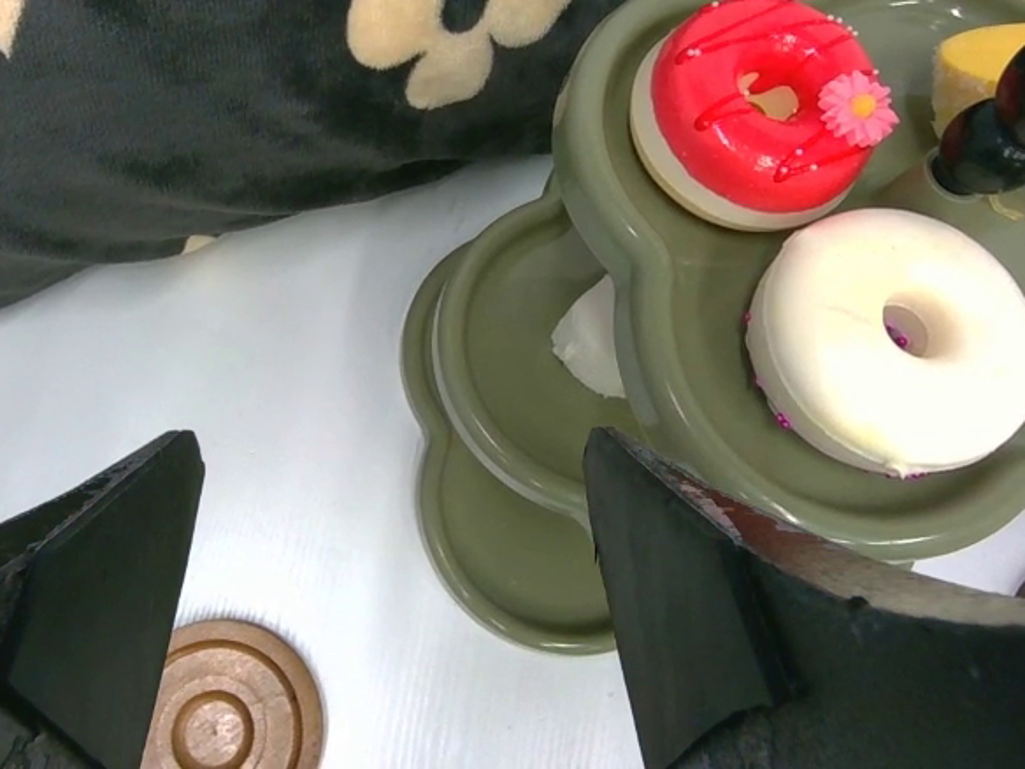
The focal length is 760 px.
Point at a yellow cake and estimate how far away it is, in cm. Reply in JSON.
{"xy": [976, 53], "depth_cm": 21.7}
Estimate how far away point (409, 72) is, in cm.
34.5
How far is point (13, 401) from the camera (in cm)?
43.8
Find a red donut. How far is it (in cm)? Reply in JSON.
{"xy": [774, 164], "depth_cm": 19.4}
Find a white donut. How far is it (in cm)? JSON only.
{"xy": [908, 409], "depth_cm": 17.6}
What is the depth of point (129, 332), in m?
0.46
